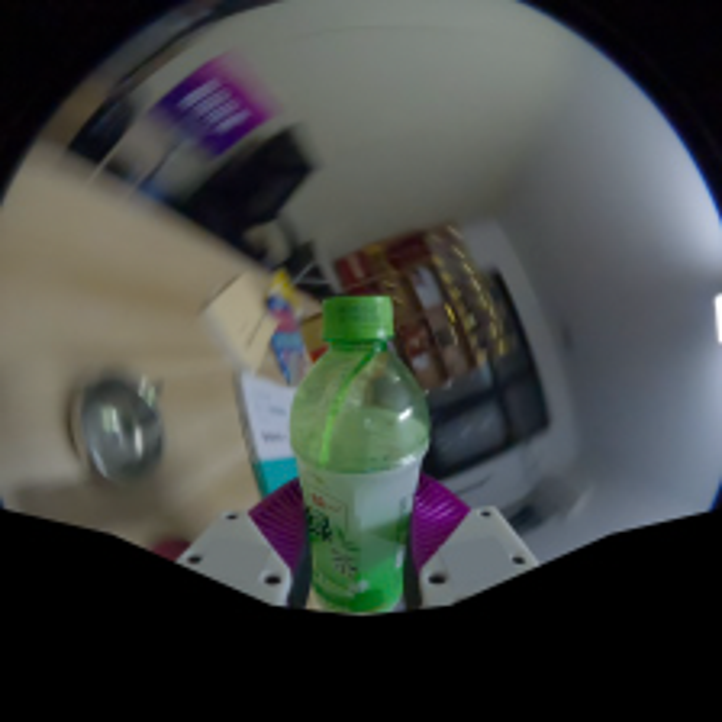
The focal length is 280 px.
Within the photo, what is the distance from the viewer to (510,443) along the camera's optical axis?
333.7 cm

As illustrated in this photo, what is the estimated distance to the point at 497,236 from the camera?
10.909ft

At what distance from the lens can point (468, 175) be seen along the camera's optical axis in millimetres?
2166

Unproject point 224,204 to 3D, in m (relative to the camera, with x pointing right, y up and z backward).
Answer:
(-0.803, 0.895, -1.300)

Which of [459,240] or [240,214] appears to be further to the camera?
[459,240]

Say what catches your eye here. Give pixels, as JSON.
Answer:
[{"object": "clear green bottle", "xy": [359, 452]}, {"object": "wooden table", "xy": [59, 388]}, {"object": "small metal cup", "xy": [120, 423]}]

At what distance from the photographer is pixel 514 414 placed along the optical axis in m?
3.34

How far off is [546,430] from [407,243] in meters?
3.21

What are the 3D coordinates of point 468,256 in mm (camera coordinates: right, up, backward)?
(1385, 1346, -3321)

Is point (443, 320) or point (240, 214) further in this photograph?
point (443, 320)

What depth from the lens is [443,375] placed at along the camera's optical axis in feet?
11.06

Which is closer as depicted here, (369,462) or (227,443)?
(369,462)

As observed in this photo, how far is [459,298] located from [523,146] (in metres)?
2.08

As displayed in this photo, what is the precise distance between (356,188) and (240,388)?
2.10m

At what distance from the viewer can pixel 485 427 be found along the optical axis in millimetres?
3364

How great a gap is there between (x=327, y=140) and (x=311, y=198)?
0.58 m

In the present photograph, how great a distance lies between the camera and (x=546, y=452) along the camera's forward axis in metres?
3.28

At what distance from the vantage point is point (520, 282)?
330.2 centimetres
